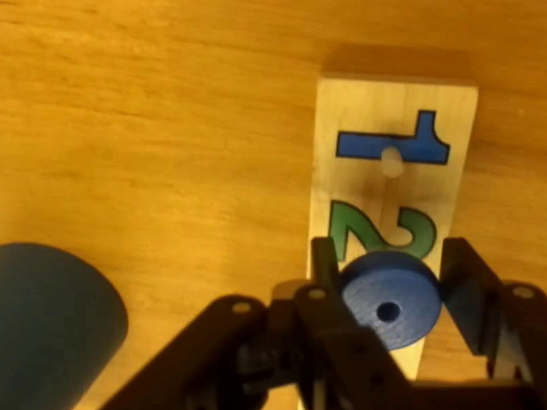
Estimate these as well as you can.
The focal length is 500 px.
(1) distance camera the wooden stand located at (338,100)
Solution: The depth is 6.7 in.
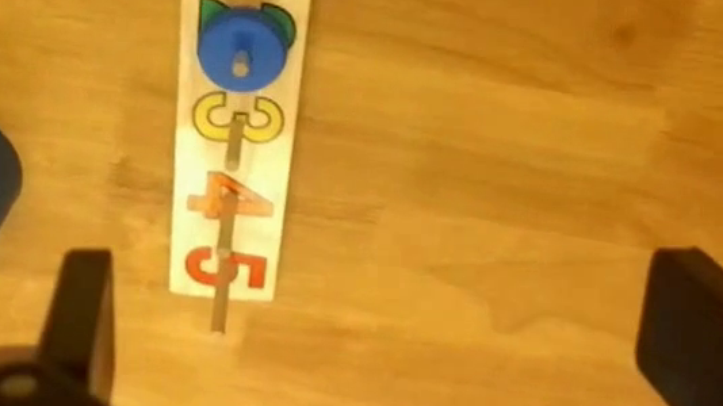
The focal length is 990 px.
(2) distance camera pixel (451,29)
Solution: The depth is 17.2 in.
